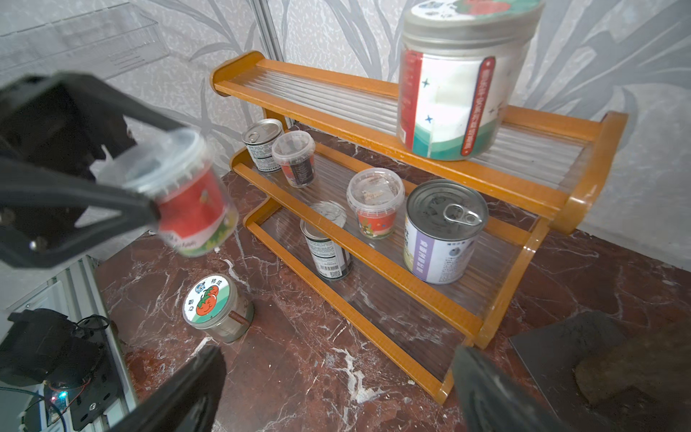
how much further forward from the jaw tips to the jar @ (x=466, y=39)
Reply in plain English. Along where the gripper points, the separation between its tips and the jar @ (x=466, y=39) is 10.7 cm.
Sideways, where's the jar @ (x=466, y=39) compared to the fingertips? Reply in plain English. Taken left-right from the claw, the jar @ (x=466, y=39) is located 7.3 cm right.
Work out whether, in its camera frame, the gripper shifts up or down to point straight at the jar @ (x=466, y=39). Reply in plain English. For pointing at the jar @ (x=466, y=39), the required shift in the wrist image is up.
